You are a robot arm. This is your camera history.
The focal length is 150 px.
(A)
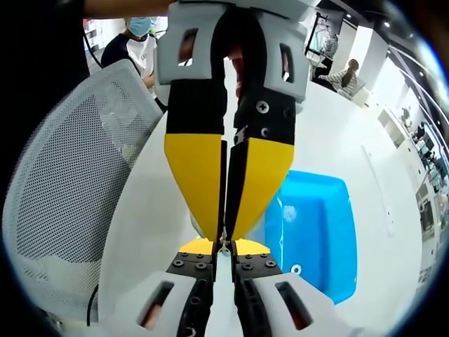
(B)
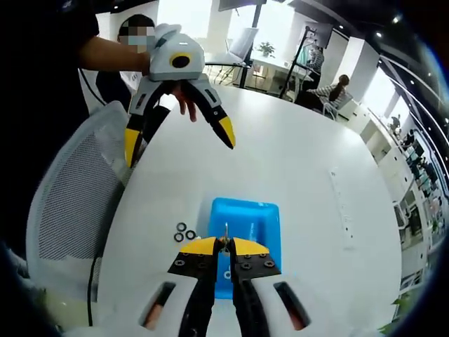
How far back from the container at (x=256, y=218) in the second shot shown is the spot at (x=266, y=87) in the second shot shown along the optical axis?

223.3 centimeters

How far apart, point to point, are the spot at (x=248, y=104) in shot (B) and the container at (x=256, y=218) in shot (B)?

49.1 centimeters

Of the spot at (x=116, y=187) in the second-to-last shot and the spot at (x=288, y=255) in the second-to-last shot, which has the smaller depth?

the spot at (x=288, y=255) in the second-to-last shot

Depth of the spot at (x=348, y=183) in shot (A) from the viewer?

23.2 centimeters

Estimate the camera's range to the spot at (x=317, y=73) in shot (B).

130.7 centimeters

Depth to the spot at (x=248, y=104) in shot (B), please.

59.0 centimeters

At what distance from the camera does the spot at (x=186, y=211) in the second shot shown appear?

28.2 centimeters

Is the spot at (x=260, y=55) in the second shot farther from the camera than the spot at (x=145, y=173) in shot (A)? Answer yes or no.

yes

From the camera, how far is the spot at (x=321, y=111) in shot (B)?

167.0 centimeters

